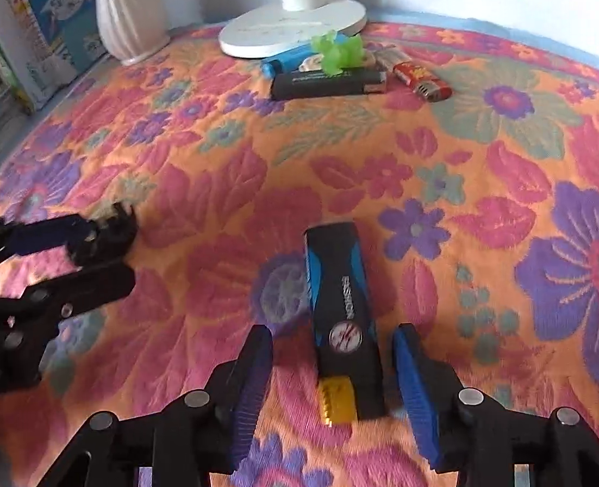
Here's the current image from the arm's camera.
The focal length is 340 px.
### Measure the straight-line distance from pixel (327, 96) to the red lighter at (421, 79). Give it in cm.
6.6

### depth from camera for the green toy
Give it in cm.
20.1

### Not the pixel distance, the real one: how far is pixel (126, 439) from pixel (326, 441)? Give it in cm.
6.7

